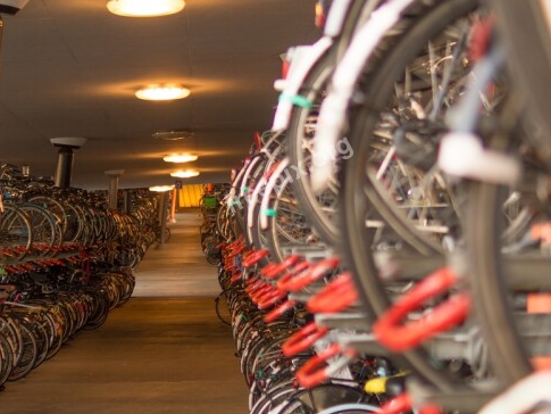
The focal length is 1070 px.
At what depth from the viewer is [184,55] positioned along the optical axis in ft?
37.6

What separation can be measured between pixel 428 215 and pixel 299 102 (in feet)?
2.23

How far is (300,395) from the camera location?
5518 millimetres

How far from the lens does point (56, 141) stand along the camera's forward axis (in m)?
19.4

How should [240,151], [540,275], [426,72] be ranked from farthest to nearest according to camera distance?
[240,151], [426,72], [540,275]

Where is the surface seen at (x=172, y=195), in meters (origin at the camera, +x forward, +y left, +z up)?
(54.10, 5.18, 0.60)

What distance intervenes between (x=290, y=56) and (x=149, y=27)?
23.1ft

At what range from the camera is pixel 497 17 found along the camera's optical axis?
1.04 m

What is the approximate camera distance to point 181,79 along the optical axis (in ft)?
42.6

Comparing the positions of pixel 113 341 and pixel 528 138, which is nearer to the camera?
pixel 528 138

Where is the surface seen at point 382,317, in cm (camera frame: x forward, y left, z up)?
(199, -20, -21)

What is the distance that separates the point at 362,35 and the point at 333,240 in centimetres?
111

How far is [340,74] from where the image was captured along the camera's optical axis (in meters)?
1.86

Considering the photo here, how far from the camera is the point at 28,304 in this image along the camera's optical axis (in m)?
12.3

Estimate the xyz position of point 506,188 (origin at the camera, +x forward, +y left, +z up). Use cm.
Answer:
(146, -32, 3)

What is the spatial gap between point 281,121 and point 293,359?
12.1ft

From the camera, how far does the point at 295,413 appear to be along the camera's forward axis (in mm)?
5799

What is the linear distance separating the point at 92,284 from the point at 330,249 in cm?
1416

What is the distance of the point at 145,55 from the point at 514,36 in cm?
1063

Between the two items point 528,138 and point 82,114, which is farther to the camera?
point 82,114

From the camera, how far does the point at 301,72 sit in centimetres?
267

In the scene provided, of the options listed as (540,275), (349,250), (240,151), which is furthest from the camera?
(240,151)

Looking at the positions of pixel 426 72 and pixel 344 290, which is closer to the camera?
pixel 344 290
